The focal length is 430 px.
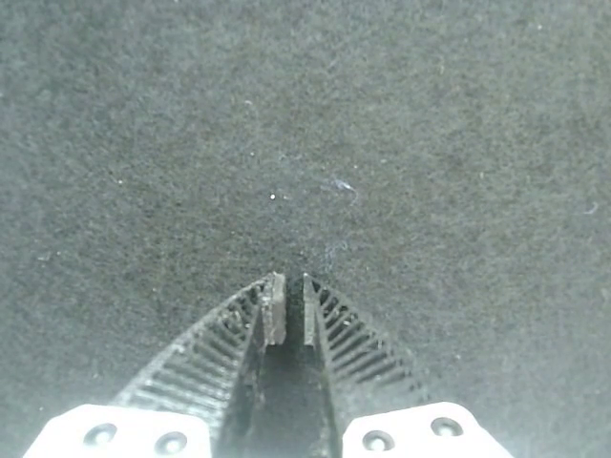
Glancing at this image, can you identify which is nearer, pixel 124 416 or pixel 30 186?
pixel 124 416

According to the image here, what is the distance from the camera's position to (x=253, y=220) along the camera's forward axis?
0.136 metres

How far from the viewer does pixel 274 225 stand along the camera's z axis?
0.136 metres

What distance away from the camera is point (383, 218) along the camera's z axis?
0.445ft

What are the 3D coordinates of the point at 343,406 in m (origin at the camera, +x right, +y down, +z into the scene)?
(0.005, 0.034, 0.083)

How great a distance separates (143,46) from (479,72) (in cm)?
10.2

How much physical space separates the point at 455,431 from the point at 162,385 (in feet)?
0.188

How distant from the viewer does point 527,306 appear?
0.451 ft

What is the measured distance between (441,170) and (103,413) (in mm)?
108

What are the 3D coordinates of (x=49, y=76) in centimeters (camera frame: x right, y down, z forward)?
(-8.2, -4.7, 13.2)

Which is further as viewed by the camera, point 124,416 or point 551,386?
point 551,386

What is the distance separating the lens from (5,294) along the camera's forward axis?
0.139m

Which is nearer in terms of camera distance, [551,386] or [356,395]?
[356,395]

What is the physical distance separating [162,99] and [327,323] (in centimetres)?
8.5

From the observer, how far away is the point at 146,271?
0.139 metres

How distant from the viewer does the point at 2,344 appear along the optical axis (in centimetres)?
13.9

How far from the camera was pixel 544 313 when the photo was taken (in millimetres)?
138

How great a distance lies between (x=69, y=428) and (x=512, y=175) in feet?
0.424

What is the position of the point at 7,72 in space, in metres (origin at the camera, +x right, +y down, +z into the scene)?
(-0.095, -0.048, 0.132)

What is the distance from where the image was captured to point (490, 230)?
13.5 centimetres

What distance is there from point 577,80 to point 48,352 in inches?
7.39
